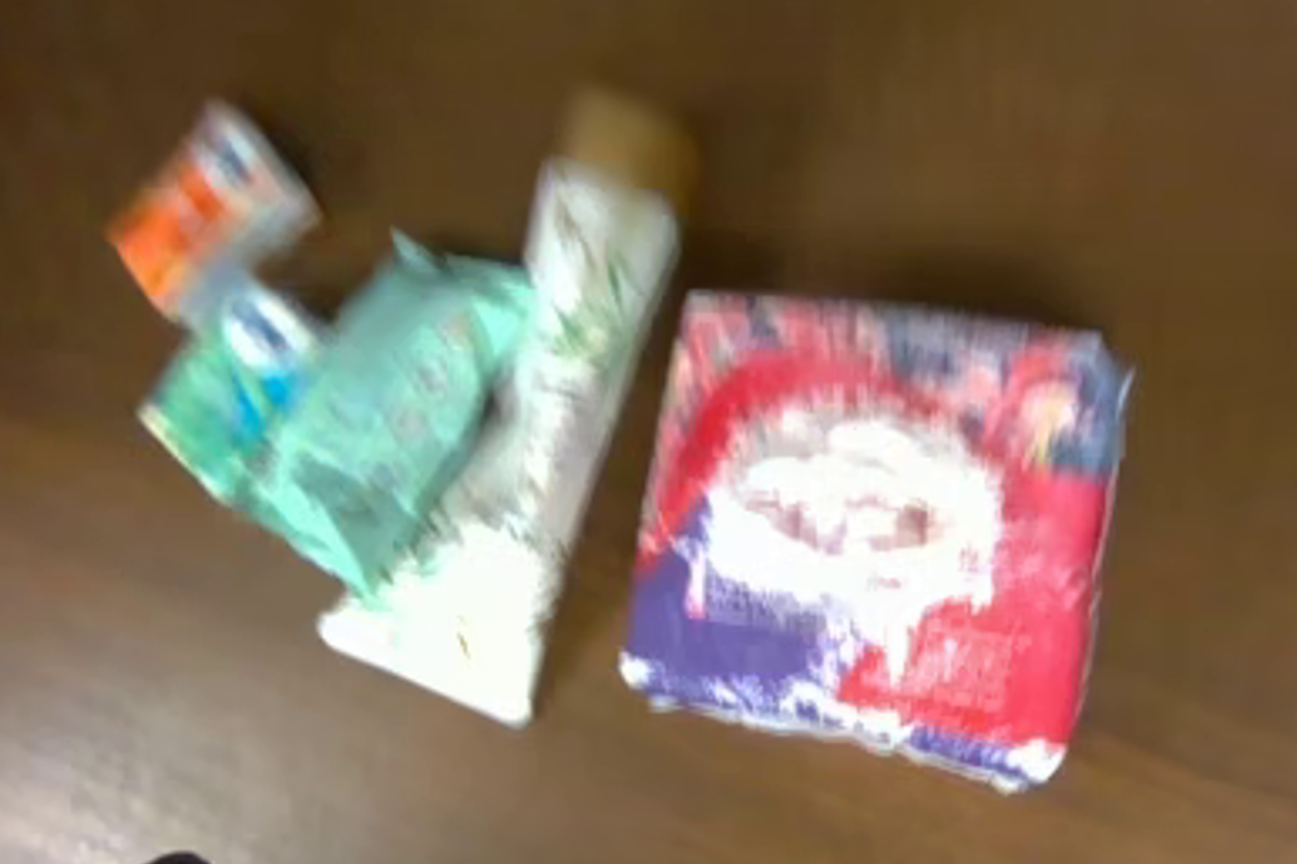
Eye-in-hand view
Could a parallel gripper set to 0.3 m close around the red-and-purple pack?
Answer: yes
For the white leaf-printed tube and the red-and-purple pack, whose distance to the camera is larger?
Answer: Looks like the white leaf-printed tube.
